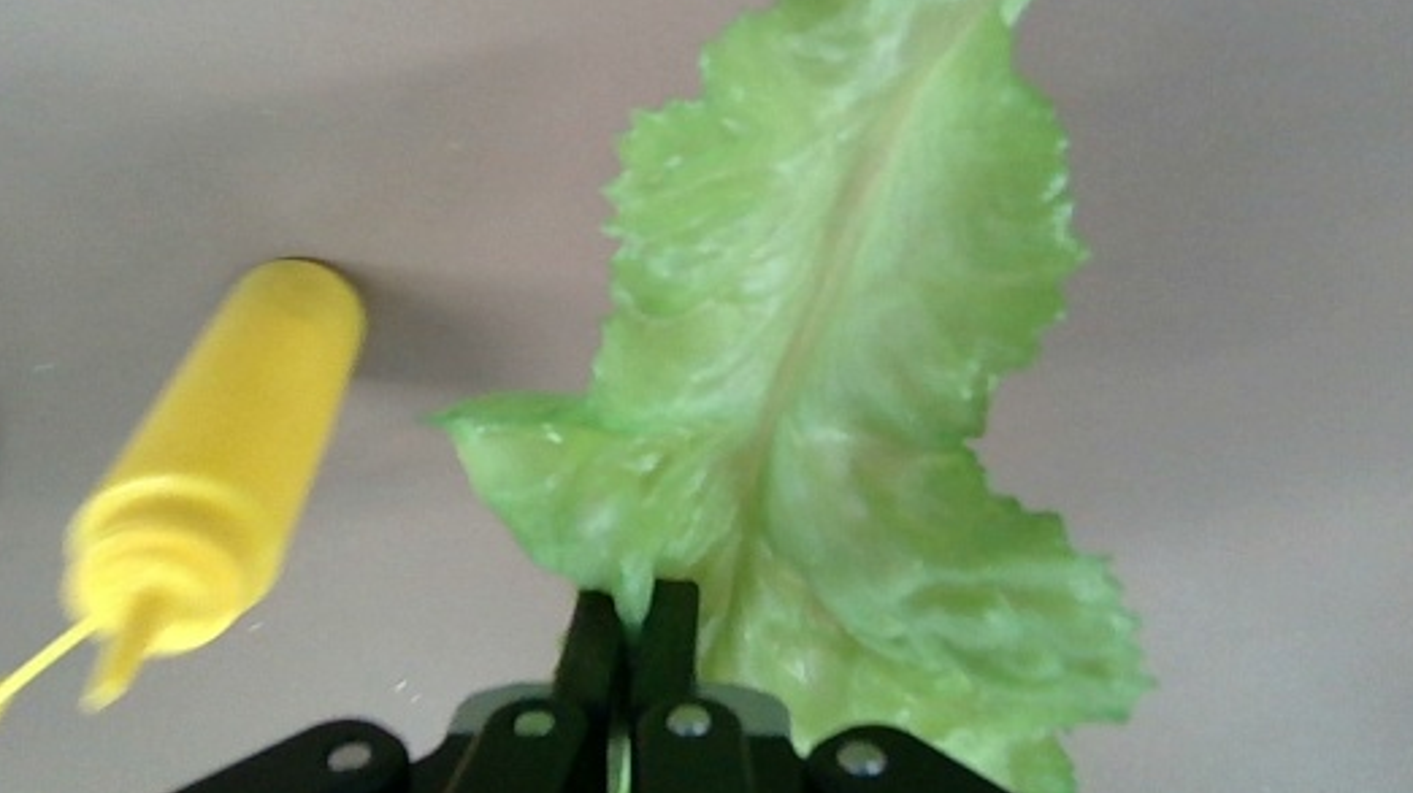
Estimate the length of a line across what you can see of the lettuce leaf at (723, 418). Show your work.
Real size: about 8.8 cm
Opposite edges: (461, 455), (994, 381)
Size in the image = sqrt((994 - 461)^2 + (455 - 381)^2) = 538 px
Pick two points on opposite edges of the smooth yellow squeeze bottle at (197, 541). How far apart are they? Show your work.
Real size: about 4.7 cm
Opposite edges: (107, 479), (267, 590)
Size in the image = sqrt((267 - 107)^2 + (590 - 479)^2) = 195 px
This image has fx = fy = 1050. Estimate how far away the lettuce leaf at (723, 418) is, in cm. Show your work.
Depth = focal length * real size / size in the image = 1050 * 8.8 / 538 = 17.2 cm
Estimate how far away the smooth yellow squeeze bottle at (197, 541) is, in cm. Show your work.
Depth = focal length * real size / size in the image = 1050 * 4.7 / 195 = 25.3 cm
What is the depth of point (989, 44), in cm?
16.4
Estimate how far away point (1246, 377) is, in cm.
43.1
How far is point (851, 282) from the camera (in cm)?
16.7
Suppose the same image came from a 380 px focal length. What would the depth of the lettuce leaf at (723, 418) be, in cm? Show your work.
Depth = focal length * real size / size in the image = 380 * 8.8 / 538 = 6.2 cm
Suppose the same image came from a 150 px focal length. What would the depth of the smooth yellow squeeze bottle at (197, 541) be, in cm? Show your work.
Depth = focal length * real size / size in the image = 150 * 4.7 / 195 = 3.6 cm
